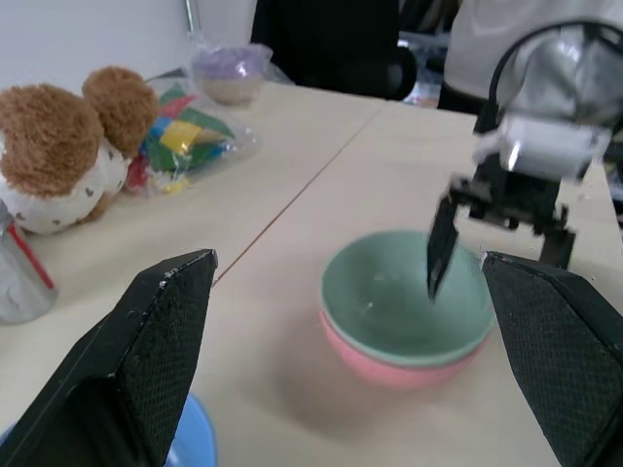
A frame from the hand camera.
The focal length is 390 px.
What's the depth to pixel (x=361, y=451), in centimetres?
24.2 cm.
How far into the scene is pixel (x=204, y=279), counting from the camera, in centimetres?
9.1 cm.
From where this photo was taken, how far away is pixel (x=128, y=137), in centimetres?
41.0 cm.
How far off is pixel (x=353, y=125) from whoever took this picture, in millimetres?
654 mm.
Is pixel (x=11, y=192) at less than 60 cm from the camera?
Yes.
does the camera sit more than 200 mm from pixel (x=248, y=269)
Yes.
